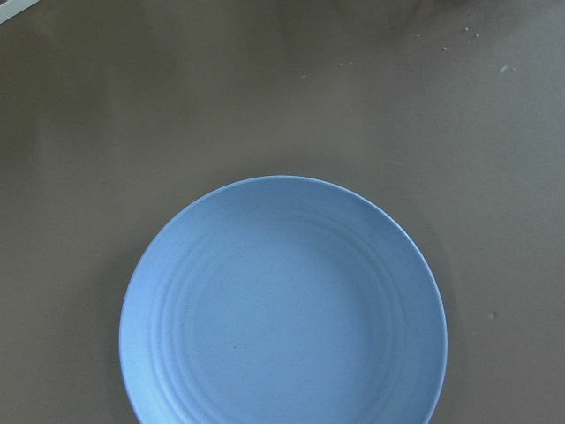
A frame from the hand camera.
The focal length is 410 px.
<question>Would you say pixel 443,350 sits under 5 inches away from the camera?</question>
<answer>no</answer>
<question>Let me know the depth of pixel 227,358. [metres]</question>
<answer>It's roughly 0.303 metres from the lens.</answer>
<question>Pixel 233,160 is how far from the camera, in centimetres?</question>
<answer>It's roughly 32.3 centimetres from the lens.</answer>
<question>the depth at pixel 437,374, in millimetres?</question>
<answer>Somewhere near 284 millimetres.</answer>
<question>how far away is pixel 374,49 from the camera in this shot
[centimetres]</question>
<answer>Roughly 32.9 centimetres.</answer>
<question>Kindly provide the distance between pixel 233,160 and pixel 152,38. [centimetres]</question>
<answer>About 12.0 centimetres, straight-line.</answer>
